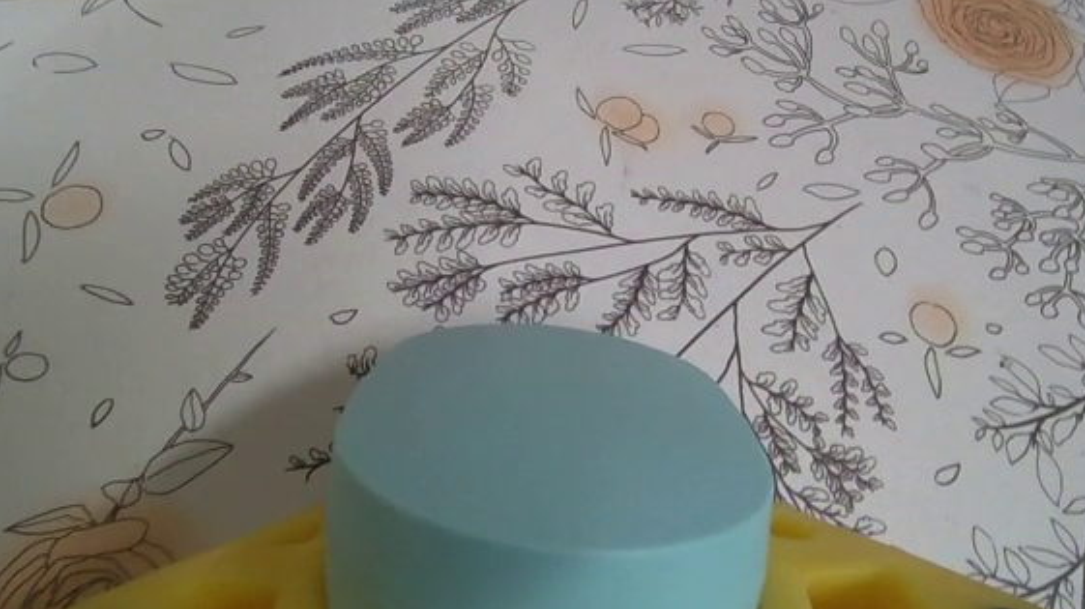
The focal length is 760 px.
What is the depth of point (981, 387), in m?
0.13
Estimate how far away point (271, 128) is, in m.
0.14
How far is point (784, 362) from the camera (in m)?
0.12
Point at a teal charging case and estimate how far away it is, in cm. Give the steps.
Position in the image: (550, 501)
Endpoints: (327, 523), (768, 523)
Size in the image = 768 - 327 = 441 px
Real size ~ 3.5 cm
Distance from the camera = focal length * real size / size in the image = 760 * 3.5 / 441 = 6.0 cm
